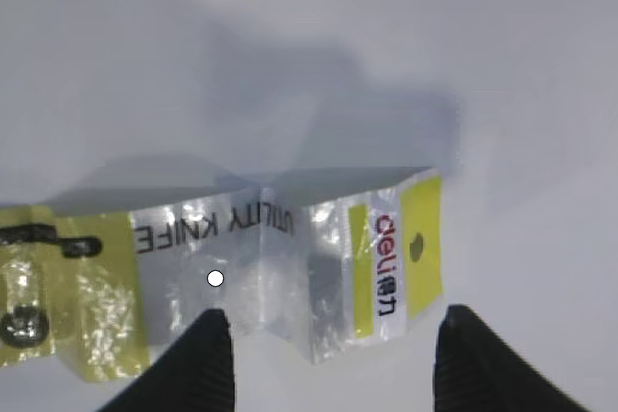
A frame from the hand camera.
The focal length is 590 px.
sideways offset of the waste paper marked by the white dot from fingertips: Left by 27 mm
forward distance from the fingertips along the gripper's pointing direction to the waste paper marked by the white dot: 22 mm
